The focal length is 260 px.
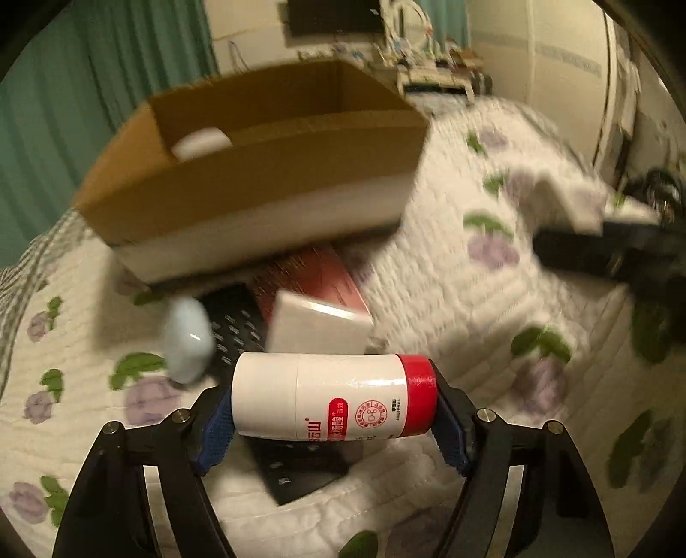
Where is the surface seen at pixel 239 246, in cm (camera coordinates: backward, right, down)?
(-15.3, -5.7, -2.9)

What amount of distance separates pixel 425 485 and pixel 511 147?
37.3cm

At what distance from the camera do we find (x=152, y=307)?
16.8cm

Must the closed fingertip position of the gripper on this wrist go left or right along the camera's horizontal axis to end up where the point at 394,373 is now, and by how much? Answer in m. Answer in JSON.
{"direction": "right", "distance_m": 0.023}

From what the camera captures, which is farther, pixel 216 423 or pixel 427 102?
pixel 427 102

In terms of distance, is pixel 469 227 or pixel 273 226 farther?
pixel 469 227

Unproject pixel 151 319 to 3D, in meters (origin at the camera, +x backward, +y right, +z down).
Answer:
(-0.162, -0.135, 0.019)

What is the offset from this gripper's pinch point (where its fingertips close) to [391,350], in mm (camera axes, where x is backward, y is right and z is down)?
(-12, 33, -3)

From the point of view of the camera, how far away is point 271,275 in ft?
0.586

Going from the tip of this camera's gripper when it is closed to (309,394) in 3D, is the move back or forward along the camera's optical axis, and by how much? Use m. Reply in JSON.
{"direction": "back", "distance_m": 0.043}

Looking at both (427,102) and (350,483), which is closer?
(350,483)

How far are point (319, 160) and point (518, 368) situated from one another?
159 mm

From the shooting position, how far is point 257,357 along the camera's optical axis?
98 mm

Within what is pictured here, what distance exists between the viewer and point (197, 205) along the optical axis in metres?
0.117

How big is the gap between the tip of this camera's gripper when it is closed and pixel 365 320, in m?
0.027

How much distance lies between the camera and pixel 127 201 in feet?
0.316

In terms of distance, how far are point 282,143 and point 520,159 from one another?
29.5 centimetres

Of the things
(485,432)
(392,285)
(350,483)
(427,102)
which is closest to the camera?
(485,432)

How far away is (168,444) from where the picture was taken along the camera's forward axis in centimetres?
5.6

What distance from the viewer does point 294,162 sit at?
117 millimetres

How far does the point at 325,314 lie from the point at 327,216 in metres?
0.064

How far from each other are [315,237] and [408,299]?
72 millimetres

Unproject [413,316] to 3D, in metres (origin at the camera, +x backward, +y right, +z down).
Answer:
(-0.154, 0.048, 0.013)

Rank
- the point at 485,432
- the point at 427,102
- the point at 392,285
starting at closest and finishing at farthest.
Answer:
the point at 485,432
the point at 392,285
the point at 427,102

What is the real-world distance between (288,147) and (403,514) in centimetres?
18.4

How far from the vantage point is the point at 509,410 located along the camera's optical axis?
10.9 cm

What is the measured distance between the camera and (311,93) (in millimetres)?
223
